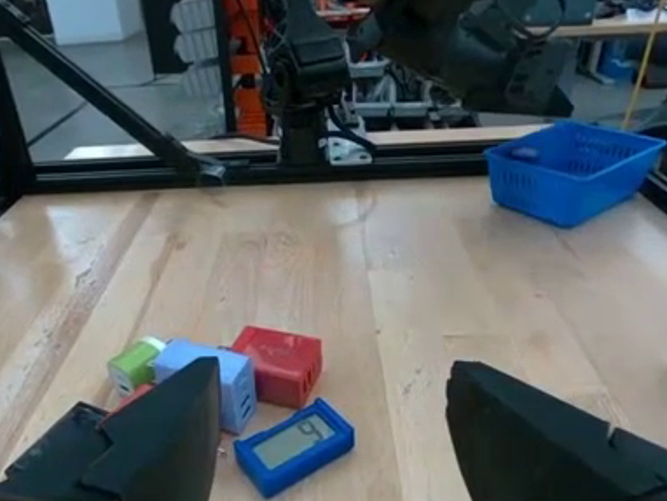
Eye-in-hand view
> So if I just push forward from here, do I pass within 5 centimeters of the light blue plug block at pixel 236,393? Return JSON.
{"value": false}
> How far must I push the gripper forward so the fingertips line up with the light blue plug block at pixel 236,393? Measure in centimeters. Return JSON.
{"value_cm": 19.4}
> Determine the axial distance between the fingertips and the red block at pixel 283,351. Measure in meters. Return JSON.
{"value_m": 0.237}
